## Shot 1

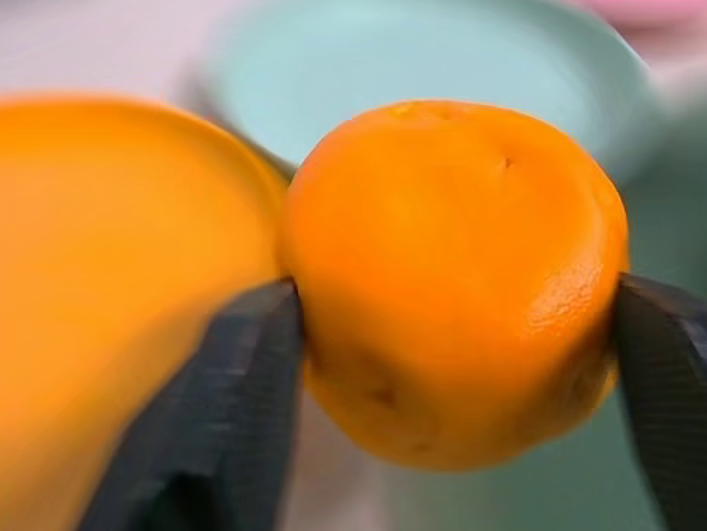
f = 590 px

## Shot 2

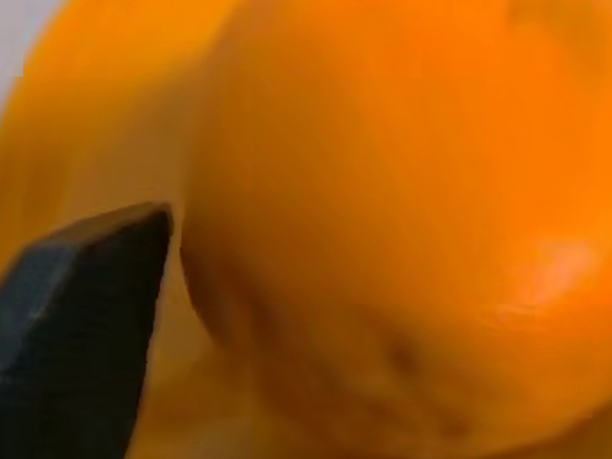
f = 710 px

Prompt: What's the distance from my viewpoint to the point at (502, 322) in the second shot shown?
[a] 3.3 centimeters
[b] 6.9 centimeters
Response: [b]

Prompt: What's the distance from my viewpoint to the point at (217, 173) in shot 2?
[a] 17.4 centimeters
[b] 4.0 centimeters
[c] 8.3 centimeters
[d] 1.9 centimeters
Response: [c]

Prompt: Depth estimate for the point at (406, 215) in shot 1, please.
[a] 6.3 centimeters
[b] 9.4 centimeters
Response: [b]

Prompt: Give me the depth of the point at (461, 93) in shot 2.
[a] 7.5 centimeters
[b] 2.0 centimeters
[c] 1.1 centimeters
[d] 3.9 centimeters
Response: [a]

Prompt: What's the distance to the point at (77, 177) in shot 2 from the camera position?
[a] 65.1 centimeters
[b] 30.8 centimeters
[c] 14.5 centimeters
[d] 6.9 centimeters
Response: [c]

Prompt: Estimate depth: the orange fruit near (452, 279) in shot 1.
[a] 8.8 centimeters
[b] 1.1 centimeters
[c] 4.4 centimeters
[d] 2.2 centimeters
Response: [a]

